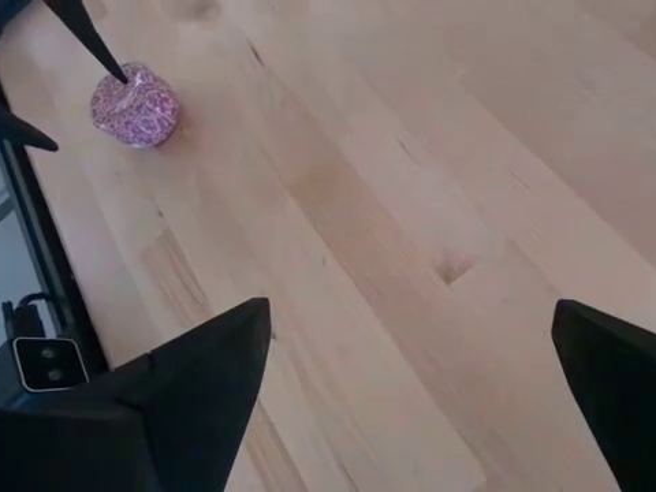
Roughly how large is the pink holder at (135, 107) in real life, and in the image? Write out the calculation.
Actual span ≈ 6.8 cm
Opposite edges: (100, 82), (172, 131)
Span in the image = sqrt((172 - 100)^2 + (131 - 82)^2) = 87 px
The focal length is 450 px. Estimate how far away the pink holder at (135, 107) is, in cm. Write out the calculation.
Depth = focal length * actual span / span in the image = 450 * 6.8 / 87 = 35.2 cm
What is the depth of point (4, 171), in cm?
42.0
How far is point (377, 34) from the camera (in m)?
0.341
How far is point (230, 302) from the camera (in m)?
0.314
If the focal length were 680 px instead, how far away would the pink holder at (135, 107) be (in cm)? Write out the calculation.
Depth = focal length * actual span / span in the image = 680 * 6.8 / 87 = 53.1 cm
